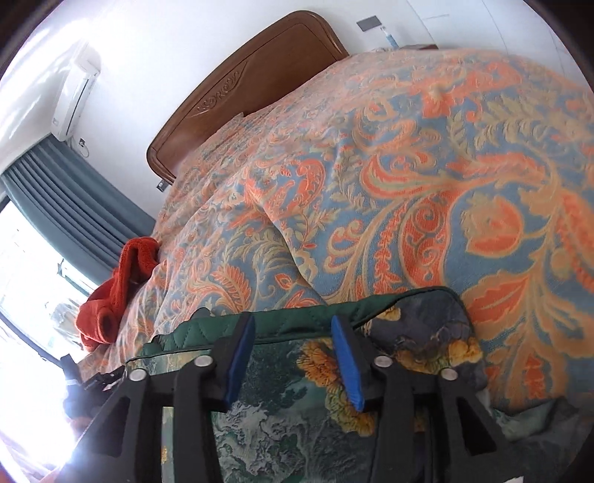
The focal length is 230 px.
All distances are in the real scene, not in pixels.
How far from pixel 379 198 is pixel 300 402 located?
15.4 centimetres

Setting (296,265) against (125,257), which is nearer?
(296,265)

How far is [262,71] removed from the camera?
1146 millimetres

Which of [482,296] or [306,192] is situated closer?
[482,296]

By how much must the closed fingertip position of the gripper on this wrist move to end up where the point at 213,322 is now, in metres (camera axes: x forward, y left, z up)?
(0.029, 0.060, -0.015)

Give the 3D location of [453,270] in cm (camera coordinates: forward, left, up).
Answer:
(10.5, -9.2, -0.9)

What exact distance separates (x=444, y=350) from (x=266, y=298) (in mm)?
153

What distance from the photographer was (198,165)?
1.254 metres

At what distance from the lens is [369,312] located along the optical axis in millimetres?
120

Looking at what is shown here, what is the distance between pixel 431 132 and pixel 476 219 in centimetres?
10.2

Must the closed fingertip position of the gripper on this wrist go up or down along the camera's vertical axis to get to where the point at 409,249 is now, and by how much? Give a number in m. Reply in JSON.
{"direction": "up", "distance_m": 0.040}

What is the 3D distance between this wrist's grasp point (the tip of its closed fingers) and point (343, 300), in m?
0.043

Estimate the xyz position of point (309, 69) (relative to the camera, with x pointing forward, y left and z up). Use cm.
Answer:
(110.8, -11.3, 119.4)

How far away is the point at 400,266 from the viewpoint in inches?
5.32

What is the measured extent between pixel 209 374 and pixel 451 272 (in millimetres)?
130

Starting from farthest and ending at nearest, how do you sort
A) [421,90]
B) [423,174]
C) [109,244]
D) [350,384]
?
[109,244] > [421,90] > [423,174] > [350,384]

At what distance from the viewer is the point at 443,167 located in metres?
0.137

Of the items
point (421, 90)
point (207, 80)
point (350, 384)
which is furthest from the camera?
point (207, 80)

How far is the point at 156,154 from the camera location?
1612mm

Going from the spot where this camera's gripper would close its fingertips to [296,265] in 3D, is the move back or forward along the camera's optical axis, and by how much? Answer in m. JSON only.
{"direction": "forward", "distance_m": 0.077}

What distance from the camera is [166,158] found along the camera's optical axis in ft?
5.356

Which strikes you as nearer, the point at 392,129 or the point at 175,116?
the point at 392,129

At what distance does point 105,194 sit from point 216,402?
270.7 centimetres

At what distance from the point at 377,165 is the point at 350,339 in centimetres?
16.3

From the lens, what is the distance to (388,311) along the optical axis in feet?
0.370

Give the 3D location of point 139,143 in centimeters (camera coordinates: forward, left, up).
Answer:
(157.4, 142.4, 103.0)

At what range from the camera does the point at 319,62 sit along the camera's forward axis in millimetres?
1066
